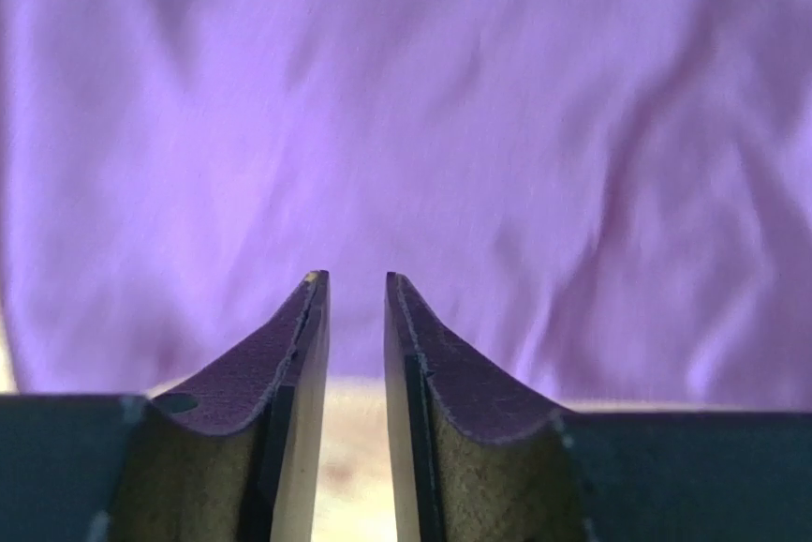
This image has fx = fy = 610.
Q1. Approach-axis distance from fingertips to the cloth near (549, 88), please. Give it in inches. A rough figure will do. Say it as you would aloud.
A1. Three inches

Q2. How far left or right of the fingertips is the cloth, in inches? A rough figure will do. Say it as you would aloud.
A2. Right: two inches

